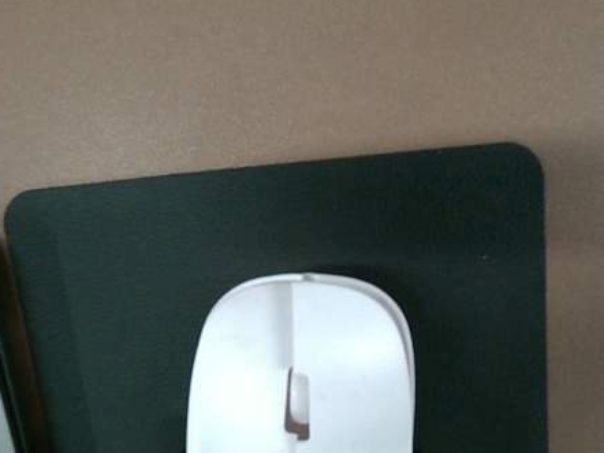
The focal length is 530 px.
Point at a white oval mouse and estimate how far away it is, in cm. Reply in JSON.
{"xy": [299, 418], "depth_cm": 13.1}
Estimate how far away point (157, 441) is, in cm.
17.3
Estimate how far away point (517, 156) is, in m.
0.155
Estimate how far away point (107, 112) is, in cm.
15.5
